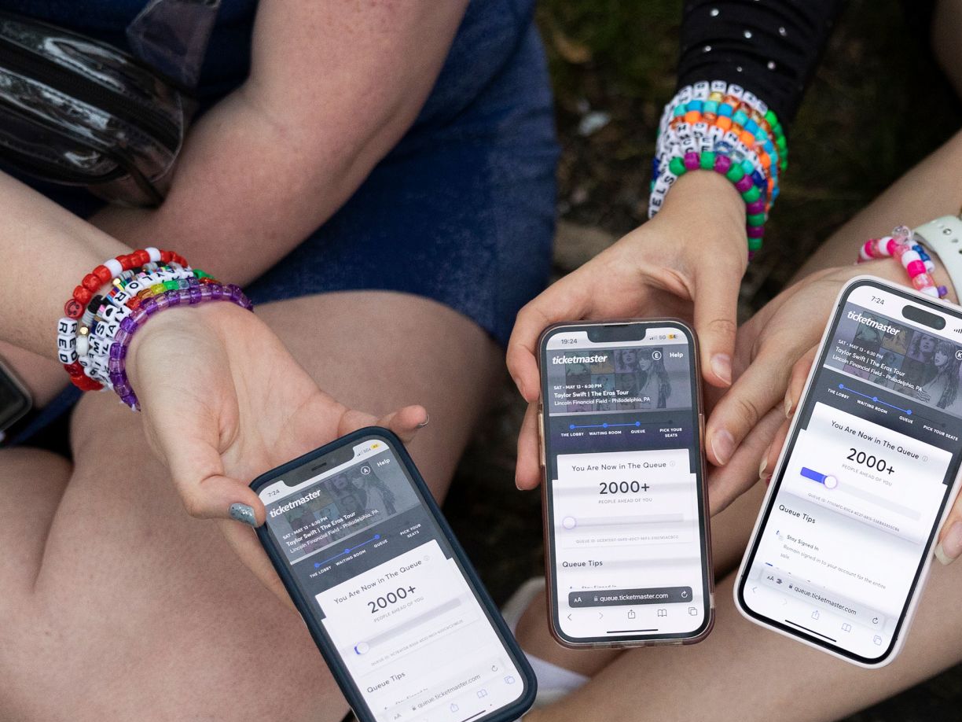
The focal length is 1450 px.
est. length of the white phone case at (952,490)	0.151 meters.
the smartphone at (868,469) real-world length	0.152 meters.
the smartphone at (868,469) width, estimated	0.072 meters.
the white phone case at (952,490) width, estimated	0.072 meters.
